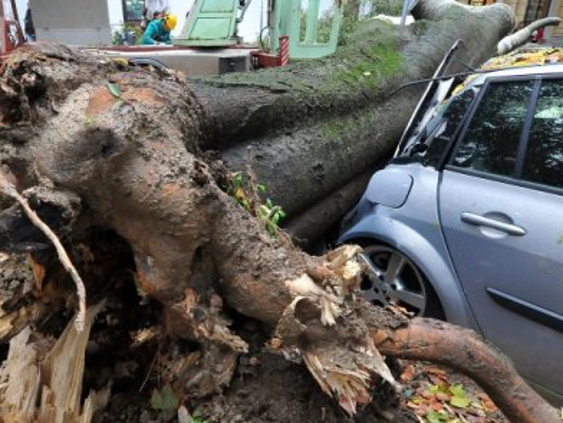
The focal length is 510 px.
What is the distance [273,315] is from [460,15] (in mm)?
5144

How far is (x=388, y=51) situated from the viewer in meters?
4.82

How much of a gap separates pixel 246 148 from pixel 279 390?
69.1 inches

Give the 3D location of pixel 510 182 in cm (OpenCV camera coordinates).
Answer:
(116, -14, 273)

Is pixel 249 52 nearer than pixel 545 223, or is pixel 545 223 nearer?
pixel 545 223

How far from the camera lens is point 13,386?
1.69 metres

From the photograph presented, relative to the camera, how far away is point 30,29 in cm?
898

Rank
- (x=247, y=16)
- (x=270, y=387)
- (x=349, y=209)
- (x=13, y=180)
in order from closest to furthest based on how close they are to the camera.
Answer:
1. (x=13, y=180)
2. (x=270, y=387)
3. (x=349, y=209)
4. (x=247, y=16)

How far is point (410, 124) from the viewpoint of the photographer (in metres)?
3.67

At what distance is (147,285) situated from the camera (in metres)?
1.67

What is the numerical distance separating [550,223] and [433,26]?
11.8 feet

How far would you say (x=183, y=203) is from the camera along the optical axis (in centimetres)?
154

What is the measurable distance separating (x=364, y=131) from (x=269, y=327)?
257cm

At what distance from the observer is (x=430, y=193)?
3019mm

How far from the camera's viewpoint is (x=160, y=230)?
159 cm

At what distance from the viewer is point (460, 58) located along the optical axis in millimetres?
5547

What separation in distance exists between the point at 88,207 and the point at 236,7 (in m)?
6.13

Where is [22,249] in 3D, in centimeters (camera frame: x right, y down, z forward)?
(-75, 11, 142)

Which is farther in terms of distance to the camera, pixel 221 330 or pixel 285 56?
pixel 285 56

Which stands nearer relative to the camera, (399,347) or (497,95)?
(399,347)

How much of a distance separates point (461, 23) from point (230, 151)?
3.70m

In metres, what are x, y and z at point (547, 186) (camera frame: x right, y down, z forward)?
(1.28, -0.11, 2.60)

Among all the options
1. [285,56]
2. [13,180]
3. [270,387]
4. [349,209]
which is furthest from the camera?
[285,56]
